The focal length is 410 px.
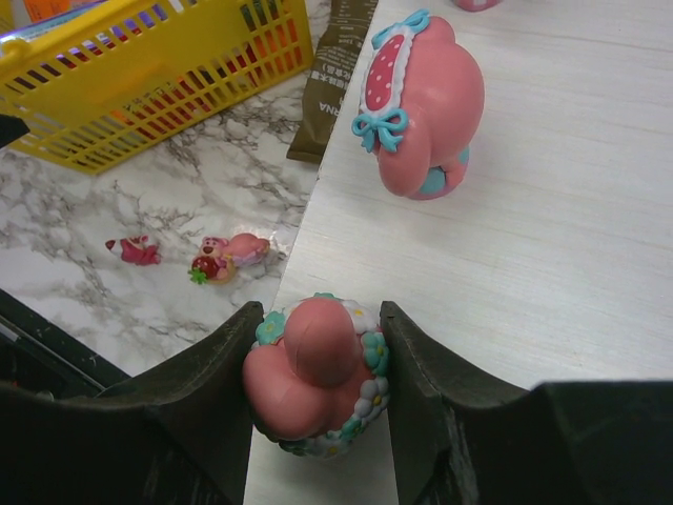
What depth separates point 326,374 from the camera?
0.096m

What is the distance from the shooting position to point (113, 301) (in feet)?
1.878

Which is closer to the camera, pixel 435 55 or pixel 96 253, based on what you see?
pixel 435 55

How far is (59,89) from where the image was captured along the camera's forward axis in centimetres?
44.2

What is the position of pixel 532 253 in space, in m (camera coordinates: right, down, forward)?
(0.072, -0.001, 0.153)

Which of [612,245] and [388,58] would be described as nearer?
[388,58]

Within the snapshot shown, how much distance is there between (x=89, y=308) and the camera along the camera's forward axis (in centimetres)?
57.6

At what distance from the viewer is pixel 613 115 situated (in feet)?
0.520

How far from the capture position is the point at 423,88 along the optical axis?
0.383 ft

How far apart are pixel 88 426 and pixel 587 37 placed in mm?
209

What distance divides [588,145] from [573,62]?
0.122 ft

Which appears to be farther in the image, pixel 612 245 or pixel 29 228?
pixel 29 228

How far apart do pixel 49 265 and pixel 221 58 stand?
0.395 m

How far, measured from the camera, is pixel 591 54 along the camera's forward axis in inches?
6.52

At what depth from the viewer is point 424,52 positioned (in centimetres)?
11.9

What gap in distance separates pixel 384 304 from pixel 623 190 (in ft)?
0.332

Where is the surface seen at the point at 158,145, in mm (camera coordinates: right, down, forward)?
(-272, -164, 616)
